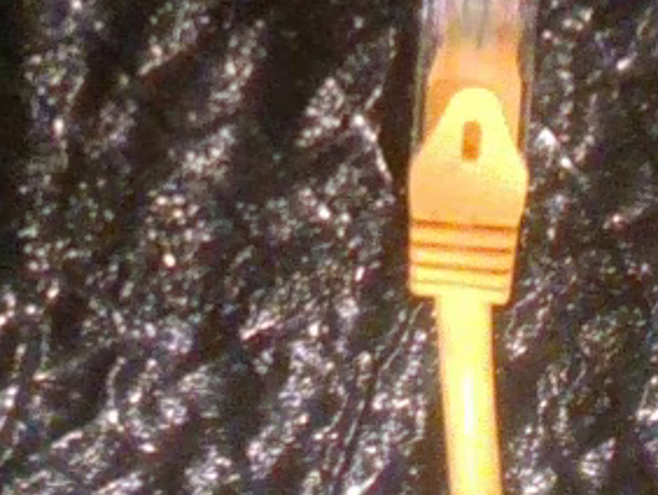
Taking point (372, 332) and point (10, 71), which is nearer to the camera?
point (10, 71)

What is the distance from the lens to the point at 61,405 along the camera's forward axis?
0.172 metres

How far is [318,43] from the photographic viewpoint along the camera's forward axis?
14.9 cm

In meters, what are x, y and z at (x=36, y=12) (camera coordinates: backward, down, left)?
(-0.145, -0.024, 0.030)

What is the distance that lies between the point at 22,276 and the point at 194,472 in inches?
1.39

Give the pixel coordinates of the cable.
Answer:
(472, 391)

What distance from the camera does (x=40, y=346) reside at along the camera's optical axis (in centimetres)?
16.7

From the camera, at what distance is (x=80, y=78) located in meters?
0.149

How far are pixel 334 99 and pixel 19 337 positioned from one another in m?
0.047

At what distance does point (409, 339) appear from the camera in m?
0.171

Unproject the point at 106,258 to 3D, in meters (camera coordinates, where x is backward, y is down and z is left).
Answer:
(-0.161, 0.001, 0.025)

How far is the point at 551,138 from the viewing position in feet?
0.516

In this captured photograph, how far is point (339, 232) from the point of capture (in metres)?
0.162

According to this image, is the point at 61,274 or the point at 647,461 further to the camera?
the point at 647,461

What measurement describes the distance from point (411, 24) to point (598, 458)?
2.56 inches

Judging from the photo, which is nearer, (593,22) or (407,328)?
(593,22)

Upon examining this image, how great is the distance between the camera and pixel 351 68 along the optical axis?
0.495ft
